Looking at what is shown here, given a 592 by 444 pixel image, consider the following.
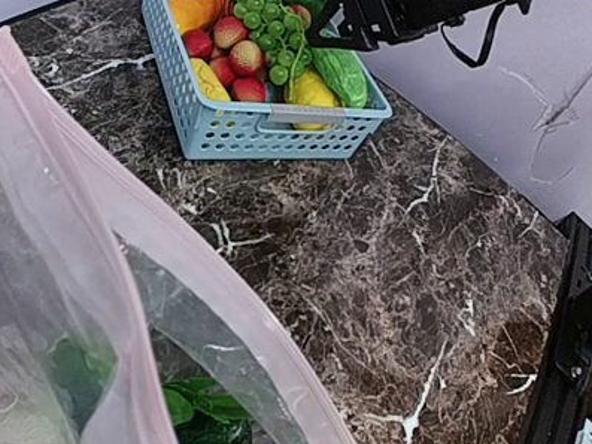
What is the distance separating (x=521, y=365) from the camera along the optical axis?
1.610 ft

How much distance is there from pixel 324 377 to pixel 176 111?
28.5cm

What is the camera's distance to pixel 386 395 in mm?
409

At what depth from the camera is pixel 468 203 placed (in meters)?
0.616

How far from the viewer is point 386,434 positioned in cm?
38.8

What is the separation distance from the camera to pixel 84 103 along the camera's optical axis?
46.9cm

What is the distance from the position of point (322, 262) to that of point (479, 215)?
0.834 ft

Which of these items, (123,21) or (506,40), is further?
(506,40)

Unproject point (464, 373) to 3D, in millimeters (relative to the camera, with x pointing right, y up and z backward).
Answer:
(163, -141, -456)

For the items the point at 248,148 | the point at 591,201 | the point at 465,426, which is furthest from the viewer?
the point at 591,201

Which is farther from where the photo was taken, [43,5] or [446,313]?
[43,5]

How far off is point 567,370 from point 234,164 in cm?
42.7

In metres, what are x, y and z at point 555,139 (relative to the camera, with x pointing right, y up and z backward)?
(0.387, 0.121, -0.689)

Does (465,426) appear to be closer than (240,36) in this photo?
Yes

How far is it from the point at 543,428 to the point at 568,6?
1.698ft

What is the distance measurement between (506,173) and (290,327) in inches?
20.06

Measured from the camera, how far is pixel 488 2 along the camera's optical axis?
1.205 ft

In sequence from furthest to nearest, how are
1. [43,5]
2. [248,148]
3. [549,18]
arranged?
[549,18] > [43,5] > [248,148]

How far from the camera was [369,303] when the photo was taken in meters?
0.460

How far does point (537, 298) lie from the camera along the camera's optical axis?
56.5 cm

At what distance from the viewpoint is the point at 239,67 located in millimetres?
512

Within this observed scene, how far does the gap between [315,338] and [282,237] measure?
100 mm

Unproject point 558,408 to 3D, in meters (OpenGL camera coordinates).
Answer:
(0.286, -0.195, -0.477)
